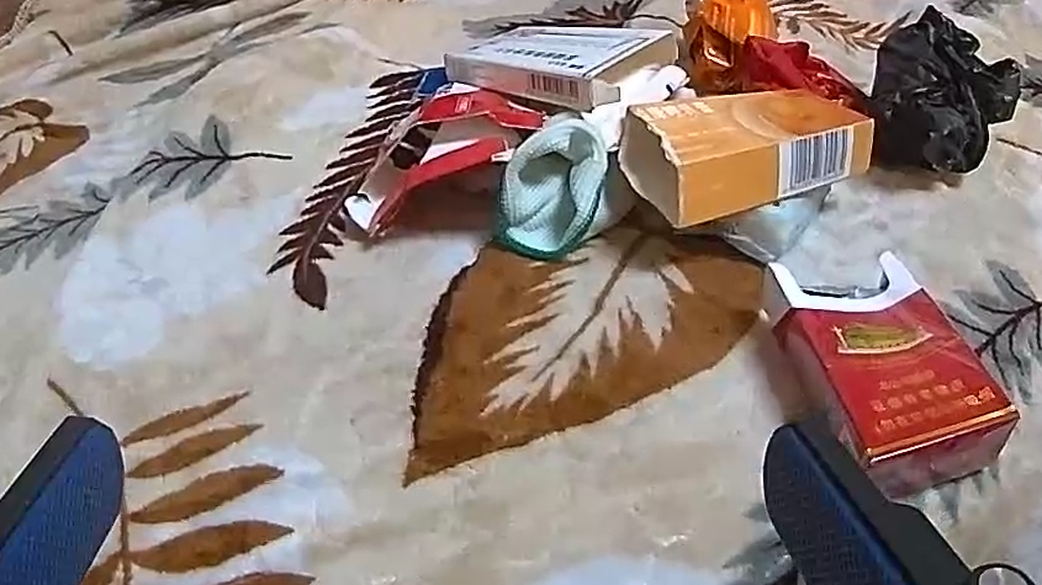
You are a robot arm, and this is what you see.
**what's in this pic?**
A pile of empty-looking boxes, crumpled wrappers and a mint-green cloth-like item lies on a leaf-patterned blanket, with two dark gripper fingers at the bottom edge.

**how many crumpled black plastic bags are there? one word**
One

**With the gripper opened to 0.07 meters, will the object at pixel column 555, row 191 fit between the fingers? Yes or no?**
Yes.

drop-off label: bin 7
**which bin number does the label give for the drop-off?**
The label says bin 7.

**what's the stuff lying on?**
It's on a beige blanket with a brown and grey leaf print.

